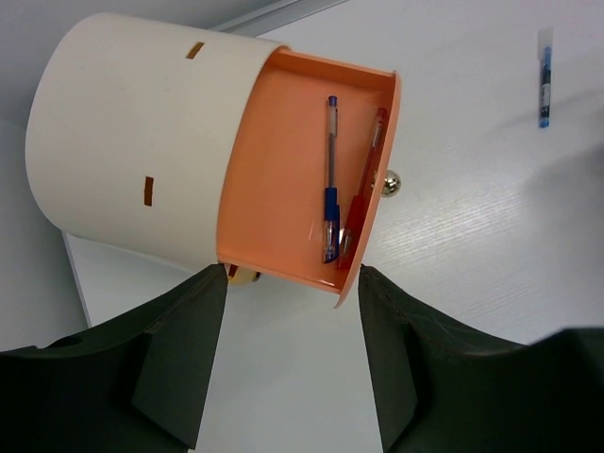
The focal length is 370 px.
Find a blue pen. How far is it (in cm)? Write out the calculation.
Position in the image: (332, 209)
Endpoints: (331, 96), (331, 260)
Span in the image = 260 - 96 = 164 px
True span ~ 14.6 cm
Depth = focal length * true span / span in the image = 370 * 14.6 / 164 = 32.9 cm
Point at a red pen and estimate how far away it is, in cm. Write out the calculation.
Position in the image: (353, 226)
Endpoints: (341, 268), (385, 110)
Span in the image = sqrt((385 - 341)**2 + (268 - 110)**2) = 164 px
True span ~ 14.5 cm
Depth = focal length * true span / span in the image = 370 * 14.5 / 164 = 32.7 cm
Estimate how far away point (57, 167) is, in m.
0.28
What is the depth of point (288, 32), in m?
0.54
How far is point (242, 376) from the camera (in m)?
0.49
